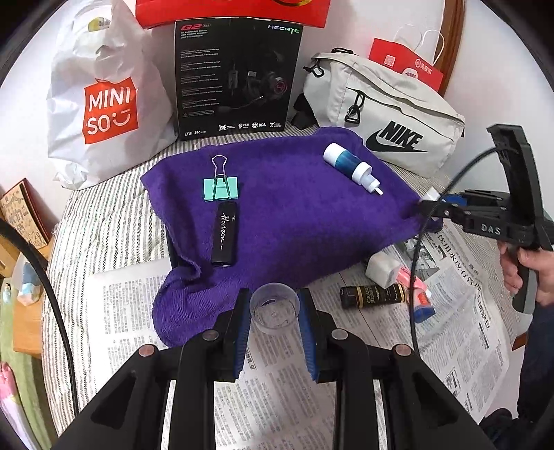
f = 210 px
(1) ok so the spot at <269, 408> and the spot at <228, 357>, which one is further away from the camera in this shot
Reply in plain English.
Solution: My answer is the spot at <269, 408>.
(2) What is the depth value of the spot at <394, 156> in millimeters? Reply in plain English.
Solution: That's 359 mm.
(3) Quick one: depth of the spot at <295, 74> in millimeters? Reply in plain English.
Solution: That's 359 mm.
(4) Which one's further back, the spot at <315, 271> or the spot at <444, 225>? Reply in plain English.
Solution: The spot at <444, 225> is farther.
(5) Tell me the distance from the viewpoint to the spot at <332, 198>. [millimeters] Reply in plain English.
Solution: About 277 mm from the camera.
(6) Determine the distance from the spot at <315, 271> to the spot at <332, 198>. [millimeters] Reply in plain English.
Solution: Straight line: 119 mm.
